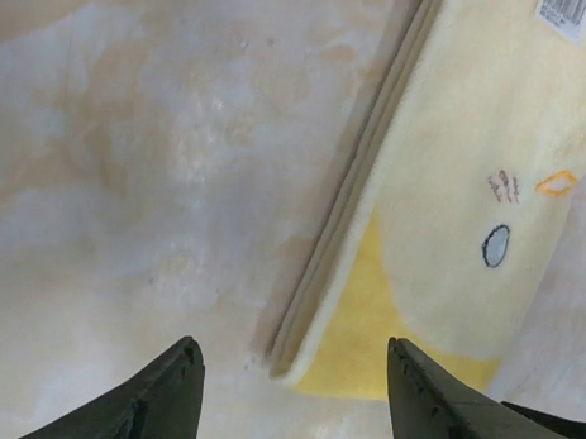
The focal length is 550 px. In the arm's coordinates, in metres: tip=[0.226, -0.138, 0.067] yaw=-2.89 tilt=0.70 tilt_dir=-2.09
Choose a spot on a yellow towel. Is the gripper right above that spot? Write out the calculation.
Yellow towel: at (510, 90)
Spot straight below the gripper: (212, 282)
Offset right in the picture: about 0.124 m
Offset up in the picture: about 0.062 m
Picture right, in the arm's axes = (cos(yaw), sin(yaw)) = (cos(-2.89), sin(-2.89)) = (-0.969, -0.249)
Picture up, in the arm's axes = (-sin(yaw), cos(yaw)) = (0.249, -0.969)
Move = offset right * picture right + offset up * picture up = 0.124 * (-0.969, -0.249) + 0.062 * (0.249, -0.969) = (-0.105, -0.091) m
Target = tip + move = (0.226, -0.138) + (-0.105, -0.091) = (0.121, -0.229) m
Length of the move = sqrt((-0.105)^2 + (-0.091)^2) = 0.139 m
Lined up (within 0.02 m)? 0.139 >= 0.02, so no
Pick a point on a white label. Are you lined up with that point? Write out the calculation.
White label: at (577, 5)
Spot straight below the gripper: (212, 282)
Offset right in the picture: about 0.155 m
Offset up in the picture: about 0.094 m
Picture right, in the arm's axes = (cos(yaw), sin(yaw)) = (cos(-2.89), sin(-2.89)) = (-0.969, -0.249)
Picture up, in the arm's axes = (-sin(yaw), cos(yaw)) = (0.249, -0.969)
Move = offset right * picture right + offset up * picture up = 0.155 * (-0.969, -0.249) + 0.094 * (0.249, -0.969) = (-0.127, -0.130) m
Target = tip + move = (0.226, -0.138) + (-0.127, -0.130) = (0.099, -0.268) m
Length of the move = sqrt((-0.127)^2 + (-0.130)^2) = 0.182 m
Lined up (within 0.02 m)? 0.182 >= 0.02, so no
